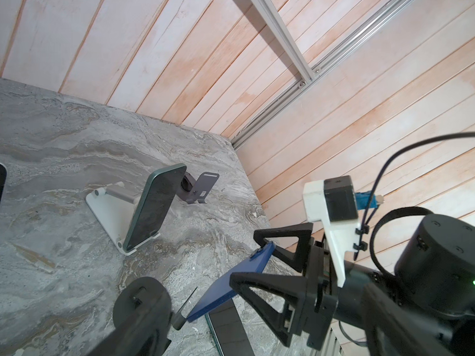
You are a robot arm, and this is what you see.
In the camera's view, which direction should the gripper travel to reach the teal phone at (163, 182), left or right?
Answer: left
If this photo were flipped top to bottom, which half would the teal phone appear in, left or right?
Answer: left
